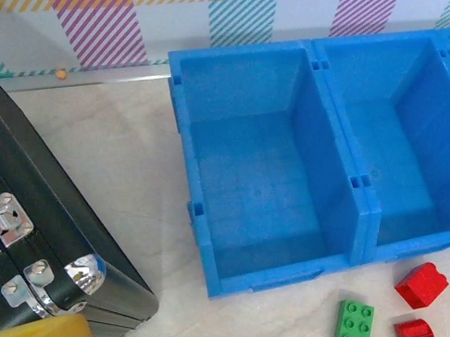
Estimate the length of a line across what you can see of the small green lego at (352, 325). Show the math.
Actual size ≈ 3.6 cm
Endpoints: (336, 323), (370, 329)
Size in pixels = sqrt((370 - 336)^2 + (329 - 323)^2) = 35 px
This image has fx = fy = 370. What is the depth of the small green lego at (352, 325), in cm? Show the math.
Distance = focal length * actual size / size in pixels = 370 * 3.6 / 35 = 38.1 cm
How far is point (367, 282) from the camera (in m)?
0.411
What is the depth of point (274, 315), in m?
0.387
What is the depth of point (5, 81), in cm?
47.4
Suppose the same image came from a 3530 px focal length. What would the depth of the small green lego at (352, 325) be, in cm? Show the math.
Distance = focal length * actual size / size in pixels = 3530 * 3.6 / 35 = 363.1 cm
